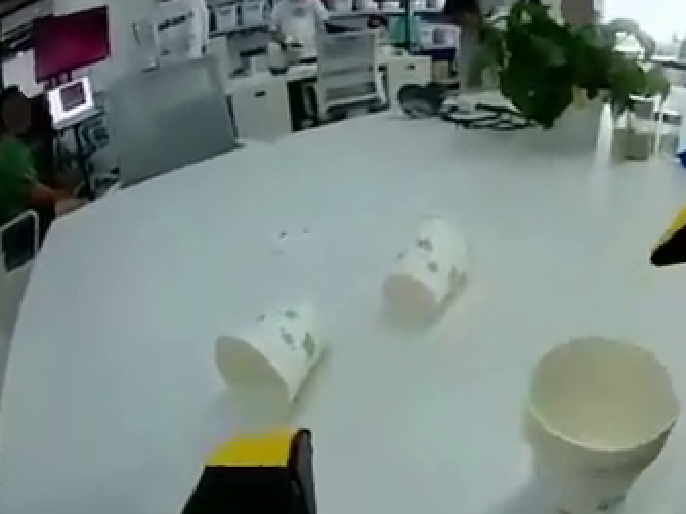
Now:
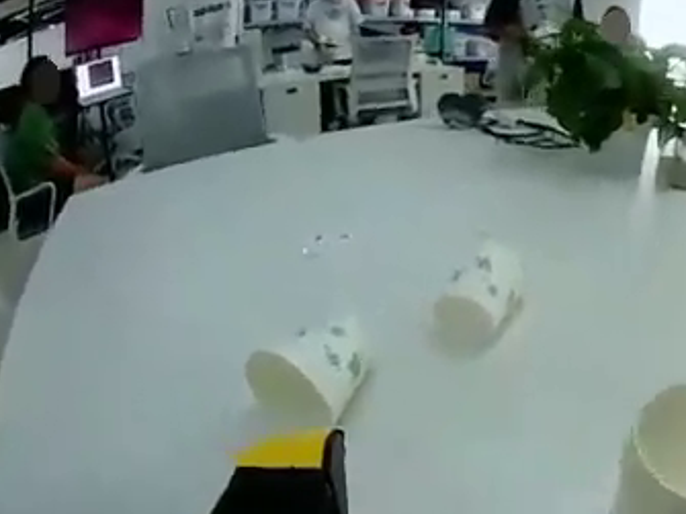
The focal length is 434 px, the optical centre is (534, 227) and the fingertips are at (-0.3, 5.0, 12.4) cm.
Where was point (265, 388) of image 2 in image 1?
[233, 373]
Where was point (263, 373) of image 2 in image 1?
[230, 359]
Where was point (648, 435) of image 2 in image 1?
[544, 389]
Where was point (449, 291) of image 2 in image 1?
[394, 271]
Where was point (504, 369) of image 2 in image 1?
[449, 341]
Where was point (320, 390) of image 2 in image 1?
[277, 368]
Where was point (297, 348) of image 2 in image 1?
[257, 332]
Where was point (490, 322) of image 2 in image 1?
[433, 299]
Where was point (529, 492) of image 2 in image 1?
[465, 452]
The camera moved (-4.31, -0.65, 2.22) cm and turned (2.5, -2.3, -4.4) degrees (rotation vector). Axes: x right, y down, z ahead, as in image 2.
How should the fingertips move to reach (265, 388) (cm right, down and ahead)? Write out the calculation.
In image 1: (233, 373)
Lens distortion: too large to triangulate
Depth ~ 23.5 cm
Right of the camera ~ -18.1 cm
Down from the camera ~ 10.8 cm
From the fingertips = (right, down, depth) - fingertips = (-18.1, 10.8, 23.5) - (-0.3, 5.0, 12.4) = (-17.8, 5.8, 11.1) cm
Between the fingers? no
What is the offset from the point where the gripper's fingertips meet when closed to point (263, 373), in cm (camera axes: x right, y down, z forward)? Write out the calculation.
In image 1: (230, 359)
Lens distortion: too large to triangulate
Depth ~ 23.0 cm
Right of the camera ~ -17.7 cm
Down from the camera ~ 9.5 cm
From the fingertips = (right, down, depth) - fingertips = (-17.7, 9.5, 23.0) - (-0.3, 5.0, 12.4) = (-17.4, 4.5, 10.6) cm
Between the fingers? no
